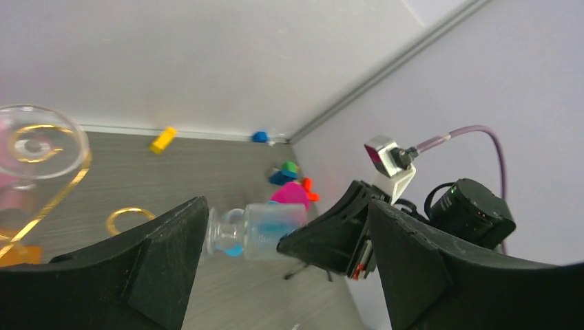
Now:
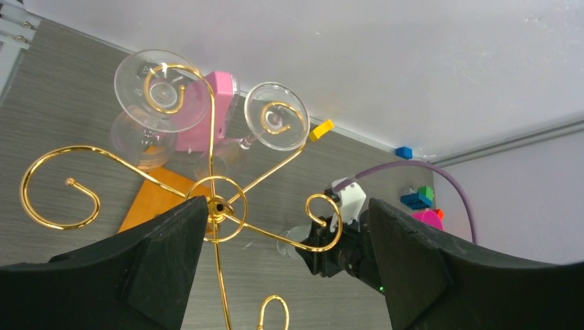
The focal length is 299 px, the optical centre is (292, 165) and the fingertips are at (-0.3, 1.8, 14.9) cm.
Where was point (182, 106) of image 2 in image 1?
out of view
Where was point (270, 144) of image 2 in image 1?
[43, 174]
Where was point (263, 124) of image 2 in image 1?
[15, 156]
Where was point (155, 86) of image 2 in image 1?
out of view
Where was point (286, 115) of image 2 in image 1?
[50, 138]
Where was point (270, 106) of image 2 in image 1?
[21, 132]
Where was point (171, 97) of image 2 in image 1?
out of view
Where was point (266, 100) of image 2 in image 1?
[9, 127]
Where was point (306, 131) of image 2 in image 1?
[81, 146]
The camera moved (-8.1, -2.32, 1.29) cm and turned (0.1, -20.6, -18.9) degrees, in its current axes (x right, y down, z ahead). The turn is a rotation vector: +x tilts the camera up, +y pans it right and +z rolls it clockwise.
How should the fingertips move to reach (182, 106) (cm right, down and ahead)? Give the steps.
In image 1: out of view, so can't triangulate
Estimated depth ≈ 24.0 cm
Right of the camera = (x − centre x) × depth / focal length = (182 − 292) × 24.0 / 299 = -8.8 cm
Down from the camera = (y − centre y) × depth / focal length = (106 − 165) × 24.0 / 299 = -4.7 cm
From the fingertips = (right, down, depth) − fingertips = (-8.8, -4.7, 24.0) − (-0.3, 1.8, 14.9) = (-8.5, -6.5, 9.1) cm
Would the fingertips close on that exact spot? no
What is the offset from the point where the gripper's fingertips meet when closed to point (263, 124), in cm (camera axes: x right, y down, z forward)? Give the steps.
In image 1: (15, 156)
Lens distortion: small
Corrected for the turn = (15, 156) rotated by (-0.1, 20.6, 18.9) degrees = (182, 103)
Disparity in x = 182 − 263 = -81 px
Pixels from centre = 182 − 292 = -110 px
Depth = (focal length × move right − pixels from centre × move ahead) / disparity = (299 × (-8.1) − (-110) × 1.29) / (-81) = (-2421.9 − (-141.9)) / (-81) = -2280 / (-81) = 28.1 cm
Right of the camera = (x − centre x) × depth / focal length = (263 − 292) × 28.1 / 299 = -2.7 cm
Down from the camera = (y − centre y) × depth / focal length = (124 − 165) × 28.1 / 299 = -3.9 cm
From the fingertips = (right, down, depth) − fingertips = (-2.7, -3.9, 28.1) − (-0.3, 1.8, 14.9) = (-2.4, -5.7, 13.2) cm
Would the fingertips close on that exact spot? no
